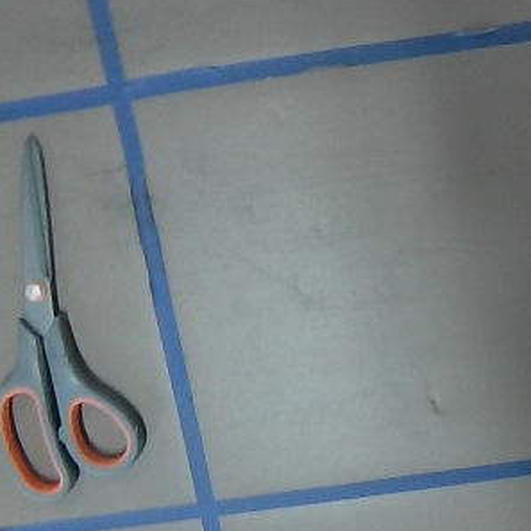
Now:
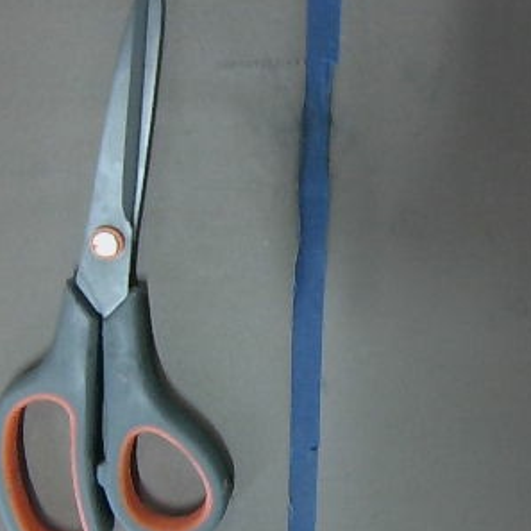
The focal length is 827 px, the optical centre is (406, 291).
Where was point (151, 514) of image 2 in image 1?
[97, 456]
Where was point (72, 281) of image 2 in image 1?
[22, 318]
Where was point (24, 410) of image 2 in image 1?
[9, 402]
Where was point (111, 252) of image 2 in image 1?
[39, 296]
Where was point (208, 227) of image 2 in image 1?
[93, 272]
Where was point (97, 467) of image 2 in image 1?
[58, 430]
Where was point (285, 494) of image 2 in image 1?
[178, 432]
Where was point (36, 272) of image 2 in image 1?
[2, 317]
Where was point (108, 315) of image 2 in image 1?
[45, 333]
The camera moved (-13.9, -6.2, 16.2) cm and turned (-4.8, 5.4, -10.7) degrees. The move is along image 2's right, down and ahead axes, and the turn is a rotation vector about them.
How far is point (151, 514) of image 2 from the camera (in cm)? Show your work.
Match in image 1: (97, 456)
Lens distortion: small
Without the rotation = (97, 456) rotated by (4.8, -5.4, 10.7) degrees = (-11, 322)
Parallax in y = 322 - 514 = -192 px
Pixels from centre = 322 - 291 = 31 px
Depth = (focal length · move down - pixels from centre · move ahead) / parallax = (827 · (-6.2) - 31 · 16.2) / (-192) = (-5127.4 - 502.2) / (-192) = -5629.6 / (-192) = 29.3 cm
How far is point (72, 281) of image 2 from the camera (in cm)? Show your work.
Match in image 1: (22, 318)
Lens distortion: small
Without the rotation = (22, 318) rotated by (4.8, -5.4, 10.7) degrees = (-71, 165)
Parallax in x = -71 - 72 = -143 px
Pixels from centre = -71 - 406 = -477 px
Depth = (focal length · move right - pixels from centre · move ahead) / parallax = (827 · (-13.9) - (-477) · 16.2) / (-143) = (-11495.3 - (-7727.4)) / (-143) = -3767.9 / (-143) = 26.3 cm
